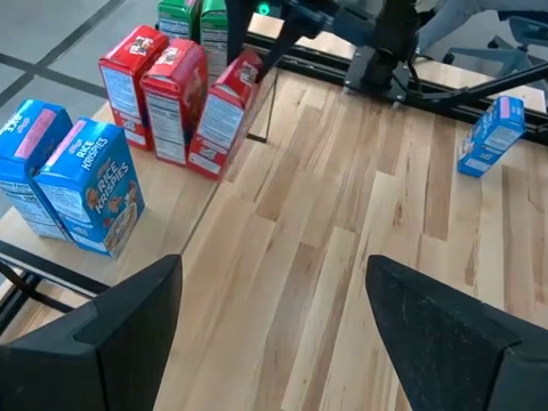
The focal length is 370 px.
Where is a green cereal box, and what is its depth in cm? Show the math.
Pixel: (176, 21)
Edge pixels: (159, 17), (199, 21)
Size in the image = sqrt((199 - 159)**2 + (21 - 17)**2) = 40 px
True size ~ 4.8 cm
Depth = focal length * true size / size in the image = 370 * 4.8 / 40 = 44.4 cm
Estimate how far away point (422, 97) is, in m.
0.753
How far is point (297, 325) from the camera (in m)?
0.503
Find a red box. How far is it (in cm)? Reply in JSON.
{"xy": [176, 79], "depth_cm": 35.3}
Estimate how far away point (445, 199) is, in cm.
64.0
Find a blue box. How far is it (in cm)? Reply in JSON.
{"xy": [498, 129], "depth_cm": 58.4}
